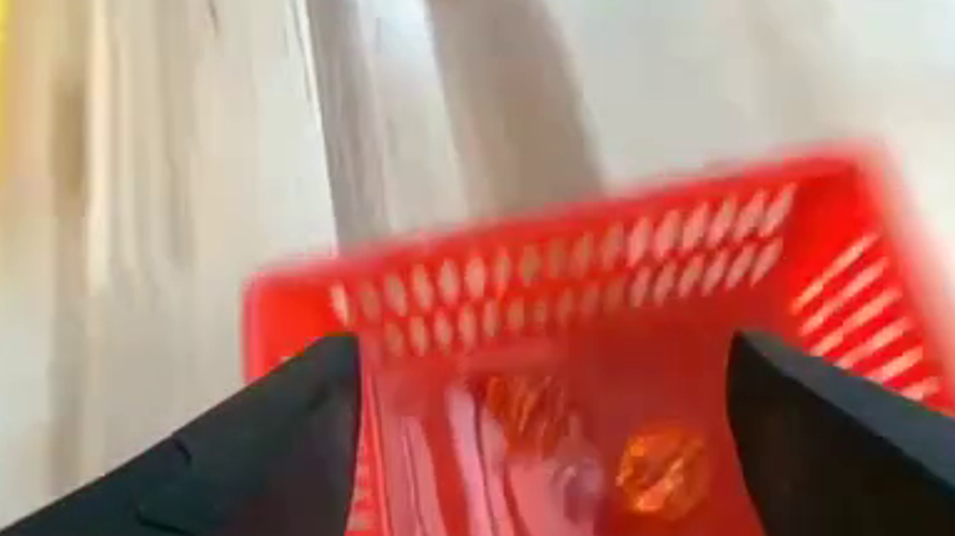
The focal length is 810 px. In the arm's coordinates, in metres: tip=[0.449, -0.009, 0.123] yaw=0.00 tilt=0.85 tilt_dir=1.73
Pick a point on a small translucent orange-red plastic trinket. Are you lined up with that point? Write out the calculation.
Small translucent orange-red plastic trinket: at (667, 467)
Spot straight below the gripper: (599, 501)
Offset right in the image ~ 0.019 m
Offset up in the image ~ 0.009 m
Image right, in the arm's axes = (cos(yaw), sin(yaw)) = (cos(0.00), sin(0.00)) = (1.000, 0.000)
Image up, in the arm's axes = (-sin(yaw), cos(yaw)) = (0.000, 1.000)
Move = offset right * image right + offset up * image up = 0.019 * (1.000, 0.000) + 0.009 * (0.000, 1.000) = (0.019, 0.009) m
Goal = tip + move = (0.449, -0.009) + (0.019, 0.009) = (0.468, 0.000) m
Distance to move = sqrt(0.019**2 + 0.009**2) = 0.021 m
Lined up (within 0.02 m)? 0.021 >= 0.02, so no
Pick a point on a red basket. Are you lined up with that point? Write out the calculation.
Red basket: at (599, 292)
Spot straight below the gripper: (599, 501)
Offset right in the image ~ 0.005 m
Offset up in the image ~ 0.053 m
Image right, in the arm's axes = (cos(yaw), sin(yaw)) = (cos(0.00), sin(0.00)) = (1.000, 0.000)
Image up, in the arm's axes = (-sin(yaw), cos(yaw)) = (0.000, 1.000)
Move = offset right * image right + offset up * image up = 0.005 * (1.000, 0.000) + 0.053 * (0.000, 1.000) = (0.005, 0.053) m
Goal = tip + move = (0.449, -0.009) + (0.005, 0.053) = (0.454, 0.044) m
Distance to move = sqrt(0.005**2 + 0.053**2) = 0.053 m
Lined up (within 0.02 m)? 0.053 >= 0.02, so no
